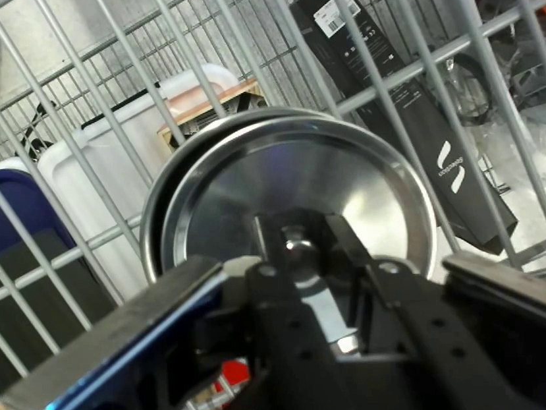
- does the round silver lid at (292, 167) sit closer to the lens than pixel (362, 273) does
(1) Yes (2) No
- (2)
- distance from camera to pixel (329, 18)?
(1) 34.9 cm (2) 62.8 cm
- (2)
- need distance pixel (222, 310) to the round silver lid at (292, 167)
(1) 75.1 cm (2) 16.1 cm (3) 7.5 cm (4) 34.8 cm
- (3)
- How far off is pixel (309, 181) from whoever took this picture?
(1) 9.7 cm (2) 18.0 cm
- (2)
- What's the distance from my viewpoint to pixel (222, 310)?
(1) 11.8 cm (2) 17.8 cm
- (1)
